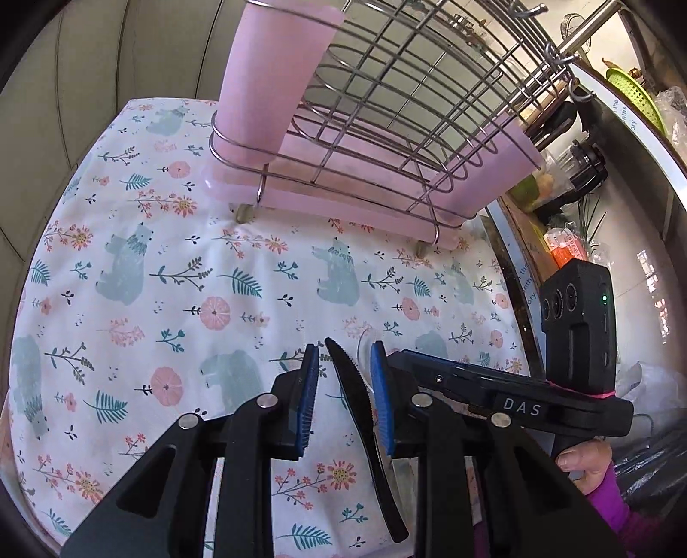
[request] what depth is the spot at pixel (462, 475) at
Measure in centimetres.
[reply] Its depth is about 4.6 centimetres.
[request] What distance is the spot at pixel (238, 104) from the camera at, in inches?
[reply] It's 5.0 inches away.
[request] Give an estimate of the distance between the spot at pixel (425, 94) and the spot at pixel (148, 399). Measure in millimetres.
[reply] Roughly 1158 millimetres in a straight line.
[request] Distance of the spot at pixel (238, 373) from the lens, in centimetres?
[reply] The depth is 14.7 centimetres.
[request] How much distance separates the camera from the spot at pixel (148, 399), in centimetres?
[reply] It's 11.1 centimetres away.
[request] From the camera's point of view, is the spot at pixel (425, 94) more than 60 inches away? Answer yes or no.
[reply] no
